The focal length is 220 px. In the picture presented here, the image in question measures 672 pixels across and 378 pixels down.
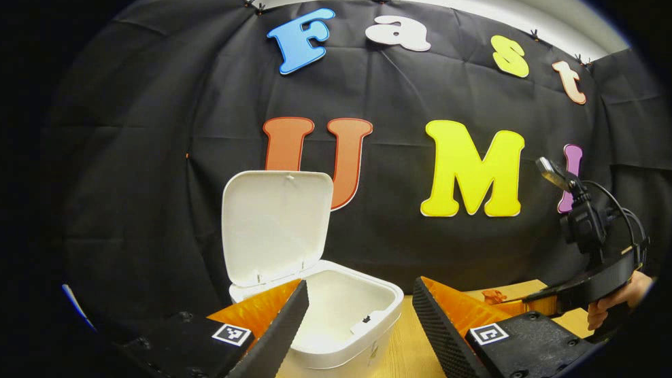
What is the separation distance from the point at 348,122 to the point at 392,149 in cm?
14.7

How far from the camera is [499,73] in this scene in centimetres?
48.1

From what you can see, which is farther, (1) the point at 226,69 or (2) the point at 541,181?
(1) the point at 226,69

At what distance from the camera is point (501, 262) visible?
52.4 cm

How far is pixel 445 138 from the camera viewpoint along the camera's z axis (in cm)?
52.6

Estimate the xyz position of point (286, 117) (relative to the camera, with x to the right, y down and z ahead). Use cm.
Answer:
(-14.9, -23.5, 59.8)

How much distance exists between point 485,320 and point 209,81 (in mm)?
896

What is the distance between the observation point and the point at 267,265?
0.29 metres

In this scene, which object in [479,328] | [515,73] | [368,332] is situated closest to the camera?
[479,328]

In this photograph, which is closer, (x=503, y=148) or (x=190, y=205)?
(x=503, y=148)

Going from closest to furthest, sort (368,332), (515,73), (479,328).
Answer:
1. (479,328)
2. (368,332)
3. (515,73)

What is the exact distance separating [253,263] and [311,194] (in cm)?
14.8

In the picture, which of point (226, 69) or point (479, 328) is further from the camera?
point (226, 69)

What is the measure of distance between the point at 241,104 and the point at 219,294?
0.76 metres

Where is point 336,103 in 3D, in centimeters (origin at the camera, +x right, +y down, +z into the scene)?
(-0.6, -27.6, 58.0)

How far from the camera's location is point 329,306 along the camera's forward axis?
14.57 inches

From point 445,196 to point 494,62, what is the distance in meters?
0.58

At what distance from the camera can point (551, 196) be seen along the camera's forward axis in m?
0.46

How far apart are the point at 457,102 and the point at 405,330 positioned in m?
0.76

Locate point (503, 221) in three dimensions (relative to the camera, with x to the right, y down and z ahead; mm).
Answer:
(502, 113, 508)

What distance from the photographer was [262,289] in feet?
0.87

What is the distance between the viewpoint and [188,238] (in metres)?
0.59

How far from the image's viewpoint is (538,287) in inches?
18.65
